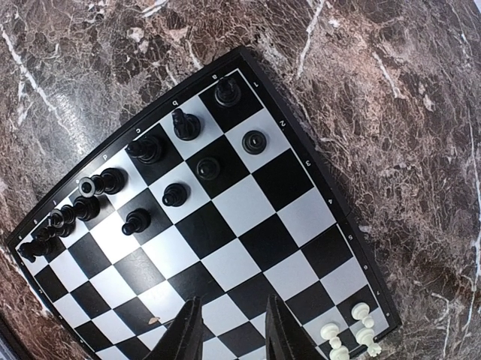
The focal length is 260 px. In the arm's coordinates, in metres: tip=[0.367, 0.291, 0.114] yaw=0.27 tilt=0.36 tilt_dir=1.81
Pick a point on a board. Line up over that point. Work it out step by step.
Board: at (288, 178)
Where the gripper would land: (233, 245)
Error right in the picture ~ 0.038 m
Error up in the picture ~ 0.046 m
Picture right, in the arm's axes = (cos(yaw), sin(yaw)) = (cos(0.27), sin(0.27)) = (0.964, 0.267)
Picture up, in the arm's axes = (-sin(yaw), cos(yaw)) = (-0.267, 0.964)
Move = error right * picture right + error up * picture up = 0.038 * (0.964, 0.267) + 0.046 * (-0.267, 0.964) = (0.024, 0.054) m
New position = tip + move = (0.367, 0.291) + (0.024, 0.054) = (0.391, 0.345) m
Length of the move = sqrt(0.024**2 + 0.054**2) = 0.059 m
Lined up to begin with (within 0.02 m)? 0.059 >= 0.02, so no
